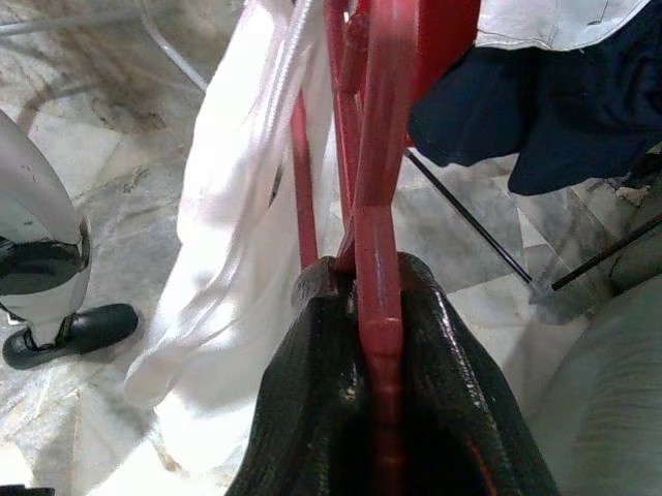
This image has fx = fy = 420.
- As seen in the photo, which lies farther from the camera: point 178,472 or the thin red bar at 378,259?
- point 178,472
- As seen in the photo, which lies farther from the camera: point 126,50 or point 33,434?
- point 126,50
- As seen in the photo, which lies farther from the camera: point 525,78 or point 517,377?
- point 517,377
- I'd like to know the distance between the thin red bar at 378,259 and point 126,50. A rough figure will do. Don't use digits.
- one thousand one hundred seventy-nine millimetres
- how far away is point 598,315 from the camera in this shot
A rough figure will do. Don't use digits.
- nine hundred forty-seven millimetres
